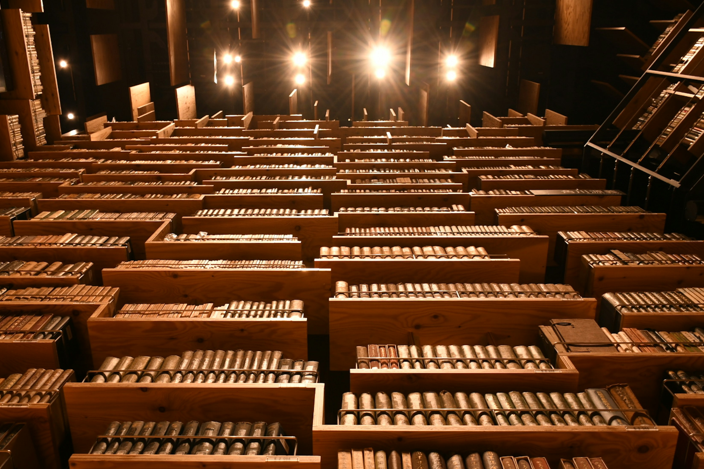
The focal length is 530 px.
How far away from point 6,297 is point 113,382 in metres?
1.50

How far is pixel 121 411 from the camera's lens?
2711mm

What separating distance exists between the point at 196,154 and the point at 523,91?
755 centimetres

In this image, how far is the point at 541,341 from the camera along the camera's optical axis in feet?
10.6

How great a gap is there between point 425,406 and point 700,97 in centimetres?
516

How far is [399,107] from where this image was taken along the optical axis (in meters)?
11.9

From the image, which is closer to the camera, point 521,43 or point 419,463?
point 419,463

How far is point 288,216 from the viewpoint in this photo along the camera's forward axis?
4.79 metres

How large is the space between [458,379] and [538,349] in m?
0.64

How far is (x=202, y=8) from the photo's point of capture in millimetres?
11926

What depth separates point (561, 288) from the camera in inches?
144

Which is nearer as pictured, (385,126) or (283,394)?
(283,394)

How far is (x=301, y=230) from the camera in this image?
4.75 m

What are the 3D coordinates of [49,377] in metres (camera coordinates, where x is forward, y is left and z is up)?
(2.90, 1.68, -0.79)

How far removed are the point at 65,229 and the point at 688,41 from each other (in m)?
7.28

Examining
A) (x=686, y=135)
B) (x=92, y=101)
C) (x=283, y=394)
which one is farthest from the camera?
(x=92, y=101)

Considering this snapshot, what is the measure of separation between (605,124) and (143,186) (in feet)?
18.6

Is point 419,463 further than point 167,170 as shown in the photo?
No

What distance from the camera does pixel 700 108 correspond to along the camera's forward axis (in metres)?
5.70

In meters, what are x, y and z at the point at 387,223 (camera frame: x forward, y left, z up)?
(4.89, -0.33, 0.10)

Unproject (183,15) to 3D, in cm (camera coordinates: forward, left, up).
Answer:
(1165, 366, 477)

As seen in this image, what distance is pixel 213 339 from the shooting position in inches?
127

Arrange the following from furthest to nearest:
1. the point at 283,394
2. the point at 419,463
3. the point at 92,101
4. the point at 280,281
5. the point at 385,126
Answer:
the point at 92,101, the point at 385,126, the point at 280,281, the point at 283,394, the point at 419,463
